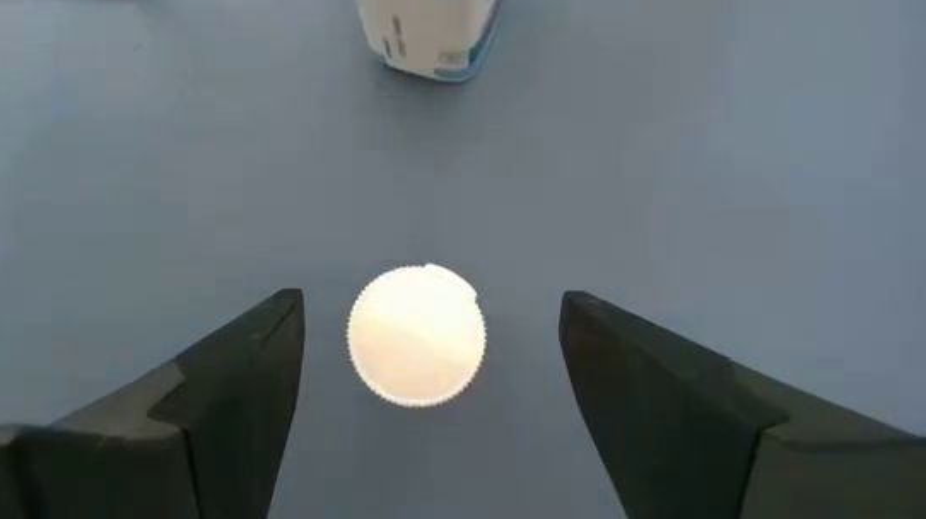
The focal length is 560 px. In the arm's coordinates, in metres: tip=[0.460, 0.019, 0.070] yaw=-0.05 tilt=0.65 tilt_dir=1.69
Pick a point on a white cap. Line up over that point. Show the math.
White cap: at (416, 316)
Going straight down, the gripper lands at: (435, 313)
Error right in the image ≈ -0.004 m
Error up in the image ≈ -0.001 m
Image right, in the arm's axes = (cos(yaw), sin(yaw)) = (cos(-0.05), sin(-0.05)) = (0.999, -0.050)
Image up, in the arm's axes = (-sin(yaw), cos(yaw)) = (0.050, 0.999)
Move = error right · image right + error up · image up = -0.004 · (0.999, -0.050) + (-0.001) · (0.050, 0.999) = (-0.004, -0.001) m
Target = tip + move = (0.460, 0.019) + (-0.004, -0.001) = (0.456, 0.018) m
Distance to move = √((-0.004)² + (-0.001)²) = 0.004 m
Already lined up (within 0.02 m)? 0.004 < 0.02, so yes
